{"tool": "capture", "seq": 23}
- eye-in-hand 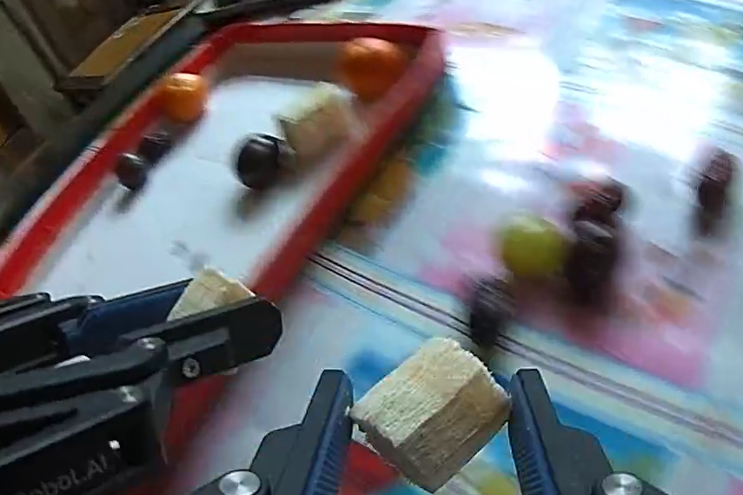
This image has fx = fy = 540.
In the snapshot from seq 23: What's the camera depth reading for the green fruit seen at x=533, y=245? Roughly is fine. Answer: 20 cm.
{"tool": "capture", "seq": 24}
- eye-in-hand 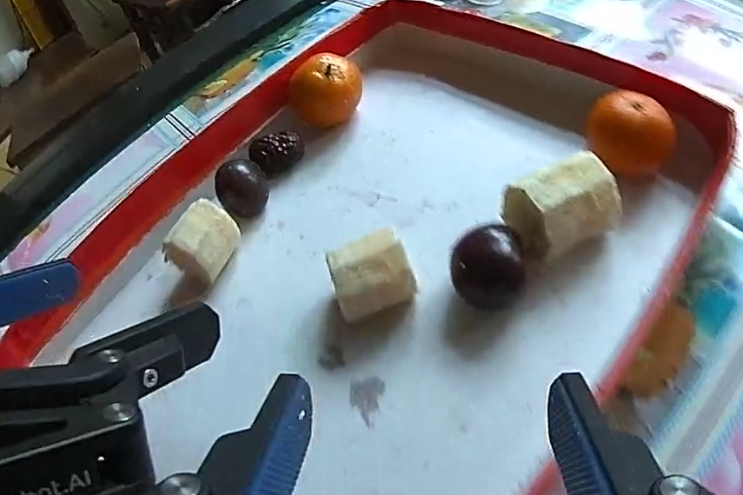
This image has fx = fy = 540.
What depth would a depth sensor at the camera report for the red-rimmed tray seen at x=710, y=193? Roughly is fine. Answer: 18 cm.
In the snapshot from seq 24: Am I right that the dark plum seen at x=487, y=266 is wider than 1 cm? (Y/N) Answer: Y.
